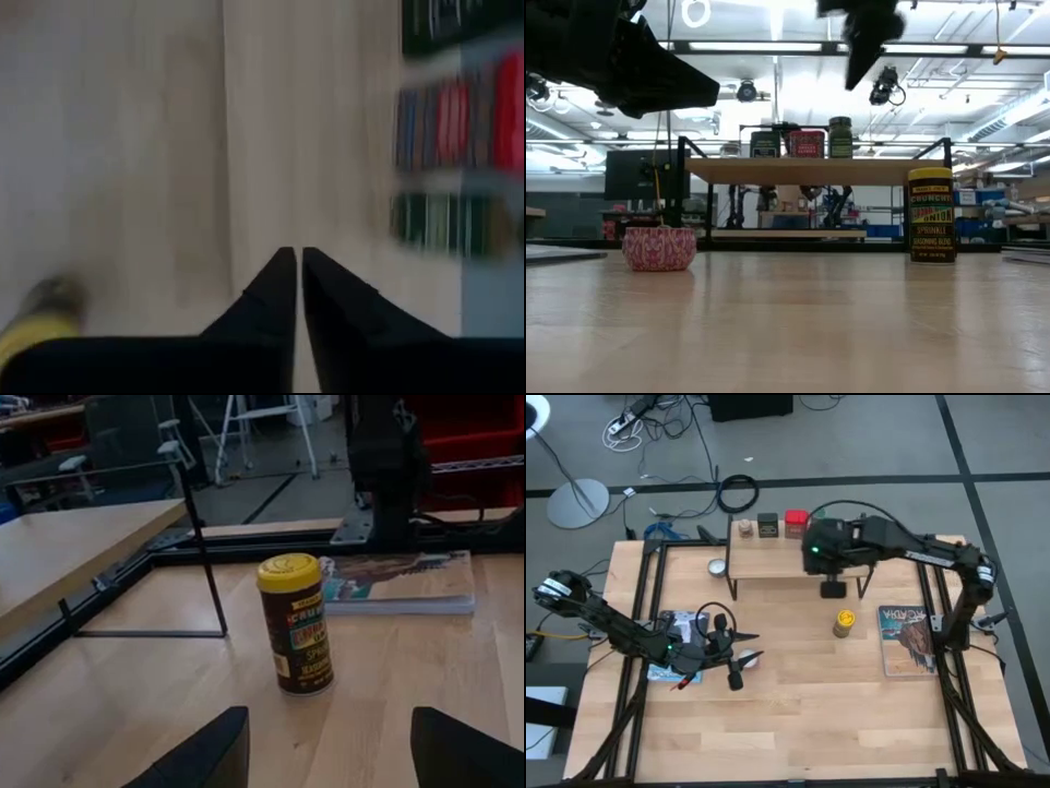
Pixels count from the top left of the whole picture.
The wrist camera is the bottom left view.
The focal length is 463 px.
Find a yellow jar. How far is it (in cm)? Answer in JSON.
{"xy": [296, 623], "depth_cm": 35.5}
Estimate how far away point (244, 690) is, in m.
0.408
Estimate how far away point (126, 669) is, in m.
0.470
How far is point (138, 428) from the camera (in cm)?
304.4
